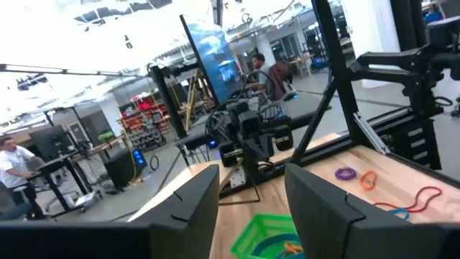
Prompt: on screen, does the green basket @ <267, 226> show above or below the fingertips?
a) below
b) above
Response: a)

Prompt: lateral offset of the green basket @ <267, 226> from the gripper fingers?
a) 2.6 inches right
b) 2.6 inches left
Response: a)

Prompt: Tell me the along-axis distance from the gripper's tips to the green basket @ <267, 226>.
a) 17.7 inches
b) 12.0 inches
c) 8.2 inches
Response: b)

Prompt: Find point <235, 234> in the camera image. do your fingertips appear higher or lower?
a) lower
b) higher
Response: b)

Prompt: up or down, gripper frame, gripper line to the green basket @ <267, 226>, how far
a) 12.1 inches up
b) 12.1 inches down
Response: b)

